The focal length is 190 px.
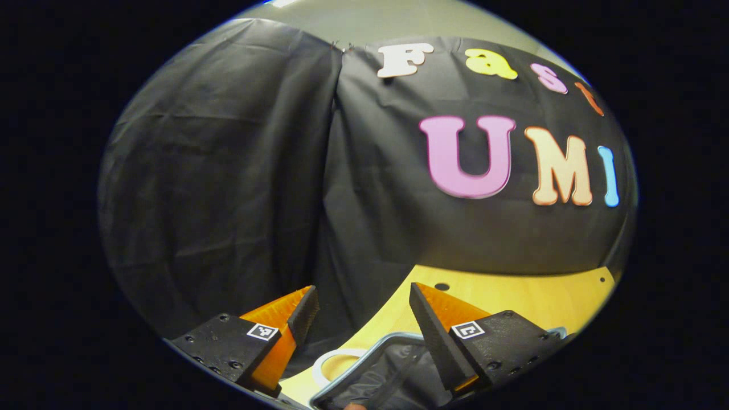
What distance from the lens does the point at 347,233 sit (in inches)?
28.69

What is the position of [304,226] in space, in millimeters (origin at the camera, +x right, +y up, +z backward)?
(-214, -69, -628)

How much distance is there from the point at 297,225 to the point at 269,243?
132mm

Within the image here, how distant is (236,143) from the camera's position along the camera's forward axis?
38.8cm

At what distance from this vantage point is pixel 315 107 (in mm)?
582

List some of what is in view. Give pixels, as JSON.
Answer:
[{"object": "open suitcase", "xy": [376, 370]}, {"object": "table", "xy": [535, 293]}]

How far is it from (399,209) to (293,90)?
636 mm

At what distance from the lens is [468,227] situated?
534 mm

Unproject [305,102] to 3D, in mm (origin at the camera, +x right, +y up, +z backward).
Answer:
(-217, 449, -538)

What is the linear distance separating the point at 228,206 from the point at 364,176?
48.6cm

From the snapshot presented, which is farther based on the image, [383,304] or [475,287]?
[383,304]

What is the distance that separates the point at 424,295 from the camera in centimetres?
11.9

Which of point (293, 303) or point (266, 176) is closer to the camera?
point (293, 303)

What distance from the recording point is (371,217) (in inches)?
28.07

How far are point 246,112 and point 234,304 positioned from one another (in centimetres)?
65.2

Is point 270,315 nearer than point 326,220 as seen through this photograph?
Yes

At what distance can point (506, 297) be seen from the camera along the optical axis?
1.189ft

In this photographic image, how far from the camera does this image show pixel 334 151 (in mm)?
692
